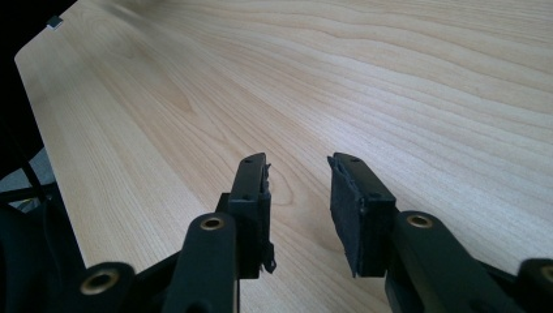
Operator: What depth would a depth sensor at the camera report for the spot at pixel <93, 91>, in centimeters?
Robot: about 29.7 cm
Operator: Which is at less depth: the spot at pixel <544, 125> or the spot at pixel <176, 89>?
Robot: the spot at pixel <544, 125>
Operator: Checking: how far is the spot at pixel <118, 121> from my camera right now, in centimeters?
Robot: about 24.8 cm
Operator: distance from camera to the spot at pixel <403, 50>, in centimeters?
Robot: about 17.2 cm
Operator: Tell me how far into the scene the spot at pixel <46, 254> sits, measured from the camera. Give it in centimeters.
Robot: about 23.8 cm
